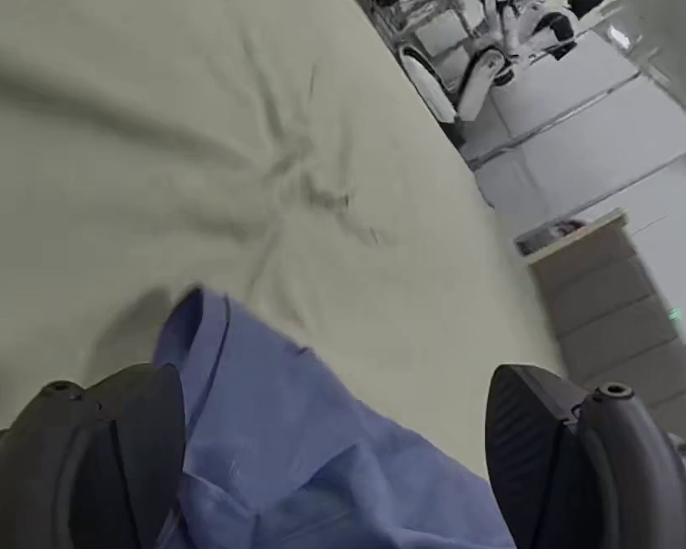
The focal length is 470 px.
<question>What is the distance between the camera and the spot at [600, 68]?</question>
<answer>133.1 inches</answer>
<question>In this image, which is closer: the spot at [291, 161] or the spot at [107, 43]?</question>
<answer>the spot at [107, 43]</answer>
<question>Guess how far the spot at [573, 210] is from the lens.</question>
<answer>113.0 inches</answer>
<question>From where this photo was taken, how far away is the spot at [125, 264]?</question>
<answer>7.0 inches</answer>
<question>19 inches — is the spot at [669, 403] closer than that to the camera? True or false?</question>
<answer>false</answer>
